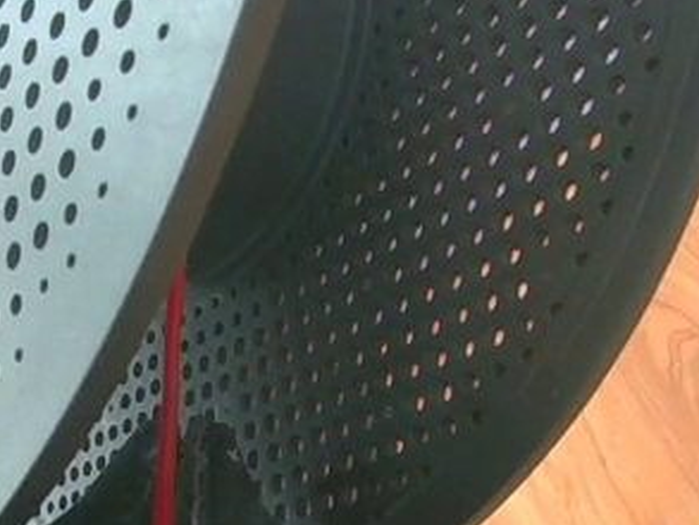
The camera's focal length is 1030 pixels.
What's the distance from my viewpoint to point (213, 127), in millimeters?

That's 74 mm.

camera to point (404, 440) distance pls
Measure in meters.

Looks like 0.127 m.

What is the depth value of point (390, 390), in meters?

I'd estimate 0.129 m.

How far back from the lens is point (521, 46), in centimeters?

Point (521, 46) sits about 12.5 cm away.

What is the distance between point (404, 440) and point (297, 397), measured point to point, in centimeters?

That's roughly 2.0 cm.

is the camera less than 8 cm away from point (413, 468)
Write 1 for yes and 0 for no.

0

